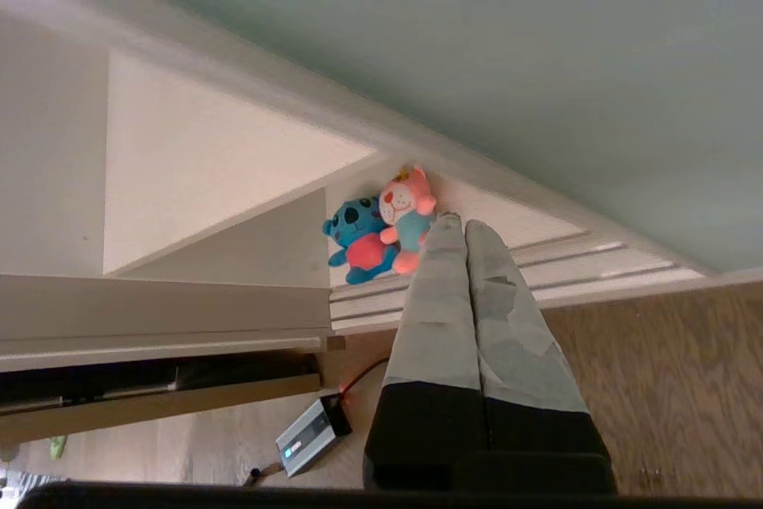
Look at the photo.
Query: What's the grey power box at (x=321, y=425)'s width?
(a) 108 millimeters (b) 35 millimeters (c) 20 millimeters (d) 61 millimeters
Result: a
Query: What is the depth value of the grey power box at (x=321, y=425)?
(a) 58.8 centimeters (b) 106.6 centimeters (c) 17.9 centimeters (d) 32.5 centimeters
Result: b
